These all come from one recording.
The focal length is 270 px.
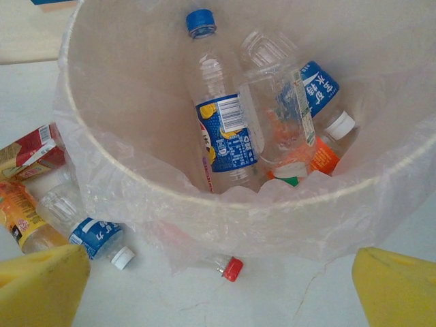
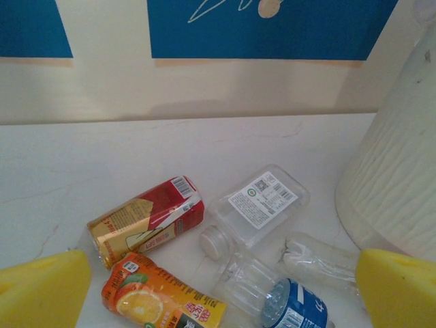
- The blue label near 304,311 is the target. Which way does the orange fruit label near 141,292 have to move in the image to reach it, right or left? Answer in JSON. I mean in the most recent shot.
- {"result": "right"}
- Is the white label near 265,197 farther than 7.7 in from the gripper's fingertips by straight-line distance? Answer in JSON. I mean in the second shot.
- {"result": true}
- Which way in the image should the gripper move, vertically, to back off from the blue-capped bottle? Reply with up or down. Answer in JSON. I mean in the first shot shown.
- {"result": "down"}
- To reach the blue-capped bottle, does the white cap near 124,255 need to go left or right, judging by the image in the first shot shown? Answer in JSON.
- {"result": "right"}
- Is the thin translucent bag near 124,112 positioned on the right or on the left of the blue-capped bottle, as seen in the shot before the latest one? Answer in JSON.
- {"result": "left"}
